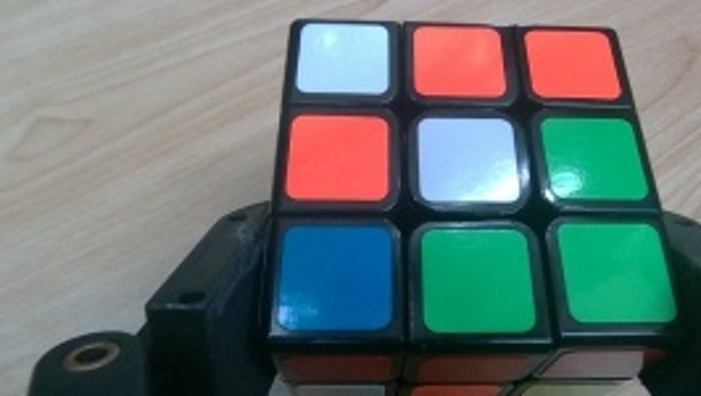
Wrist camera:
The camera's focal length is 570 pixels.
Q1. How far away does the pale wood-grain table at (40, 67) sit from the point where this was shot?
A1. About 16.7 cm.

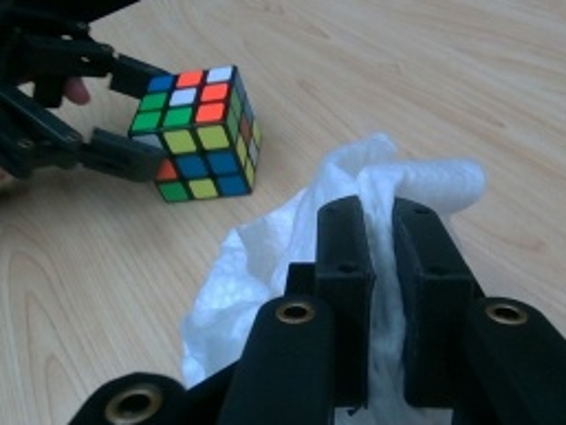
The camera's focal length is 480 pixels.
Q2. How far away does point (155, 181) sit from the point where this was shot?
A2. About 29.2 cm.

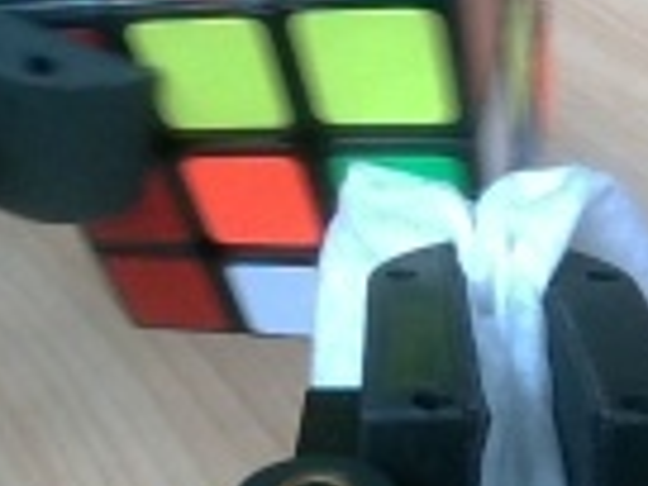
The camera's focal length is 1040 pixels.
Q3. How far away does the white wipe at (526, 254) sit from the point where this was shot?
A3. About 9.3 cm.

